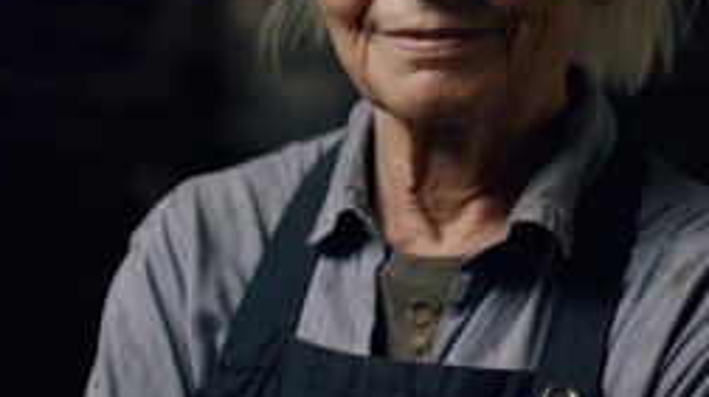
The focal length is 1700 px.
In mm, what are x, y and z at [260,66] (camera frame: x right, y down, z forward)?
(-117, -164, 2105)

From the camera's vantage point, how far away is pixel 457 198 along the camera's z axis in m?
1.80

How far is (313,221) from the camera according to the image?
1796mm

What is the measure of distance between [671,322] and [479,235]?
0.86 ft

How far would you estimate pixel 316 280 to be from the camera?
5.77 feet

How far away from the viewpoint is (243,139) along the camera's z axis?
6.92 m

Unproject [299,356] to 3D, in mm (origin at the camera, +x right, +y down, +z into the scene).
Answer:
(-54, 156, 1696)

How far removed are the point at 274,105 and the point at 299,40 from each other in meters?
5.17

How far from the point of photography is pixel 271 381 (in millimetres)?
1713

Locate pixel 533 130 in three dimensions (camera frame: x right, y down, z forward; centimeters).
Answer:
(19, -7, 180)

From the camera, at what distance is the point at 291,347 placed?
5.61 ft

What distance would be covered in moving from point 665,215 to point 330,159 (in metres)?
0.38

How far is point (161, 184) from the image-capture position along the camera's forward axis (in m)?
5.86

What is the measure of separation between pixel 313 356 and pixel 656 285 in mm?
341

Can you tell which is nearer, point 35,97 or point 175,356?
point 175,356

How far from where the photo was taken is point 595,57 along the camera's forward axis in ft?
6.24

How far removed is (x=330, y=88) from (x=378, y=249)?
5.33 m

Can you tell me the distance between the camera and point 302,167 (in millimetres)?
1907

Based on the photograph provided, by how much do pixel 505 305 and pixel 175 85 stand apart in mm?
4651
